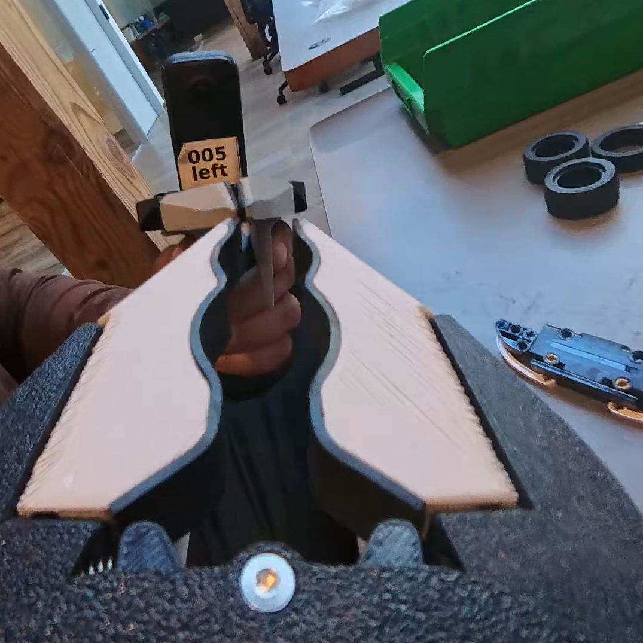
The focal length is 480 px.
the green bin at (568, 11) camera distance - 39.0 cm
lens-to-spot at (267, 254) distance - 20.8 cm
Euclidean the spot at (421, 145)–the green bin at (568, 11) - 16.4 cm
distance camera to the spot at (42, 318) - 39.3 cm
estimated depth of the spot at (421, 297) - 35.2 cm
